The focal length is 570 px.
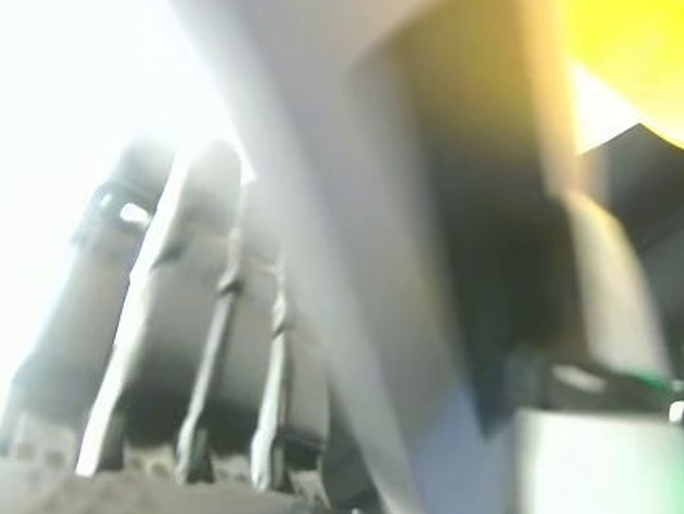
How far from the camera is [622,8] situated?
0.904ft

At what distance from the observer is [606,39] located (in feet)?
0.92

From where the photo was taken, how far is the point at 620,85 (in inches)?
10.60

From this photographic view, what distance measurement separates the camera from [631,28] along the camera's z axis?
0.896 ft
